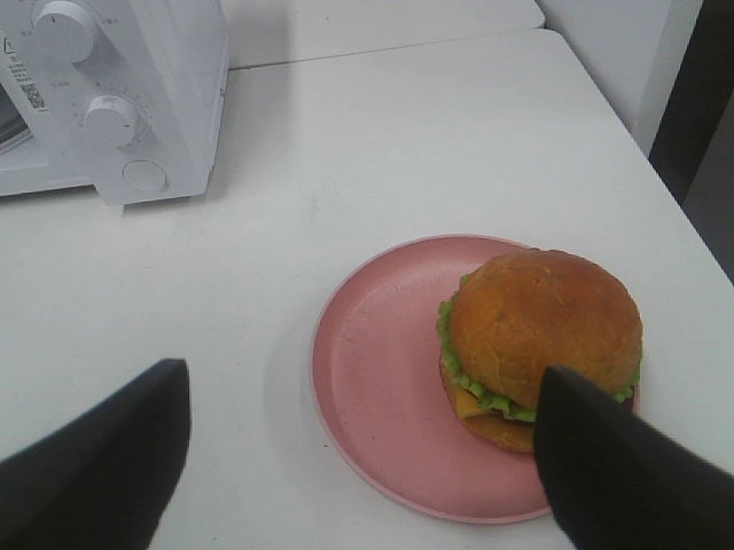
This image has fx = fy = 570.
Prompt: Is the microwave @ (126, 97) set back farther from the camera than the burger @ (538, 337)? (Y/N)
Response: Y.

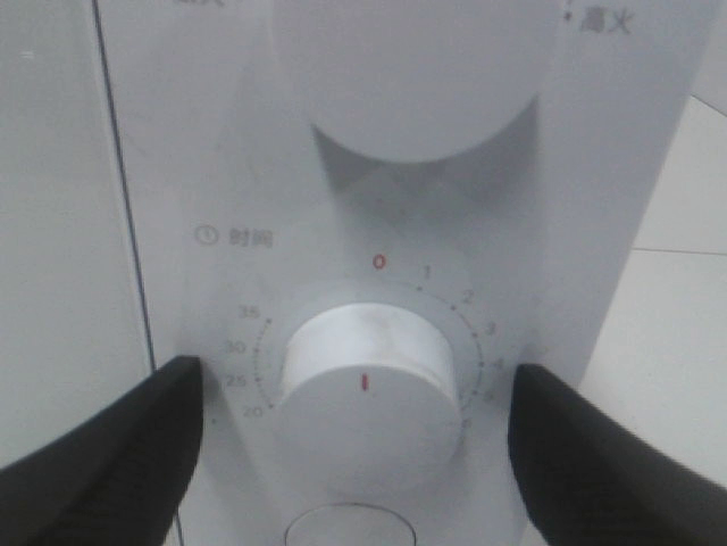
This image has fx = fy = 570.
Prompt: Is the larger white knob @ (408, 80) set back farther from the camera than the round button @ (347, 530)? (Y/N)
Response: N.

